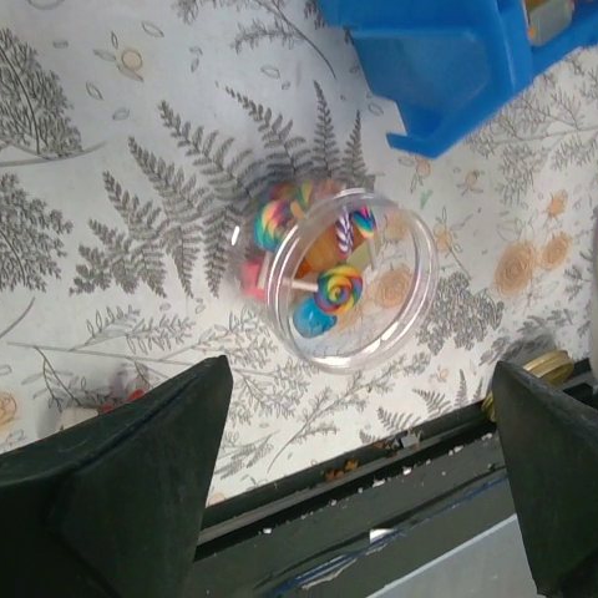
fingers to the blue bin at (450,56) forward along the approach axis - 11 centimeters
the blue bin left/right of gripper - Right
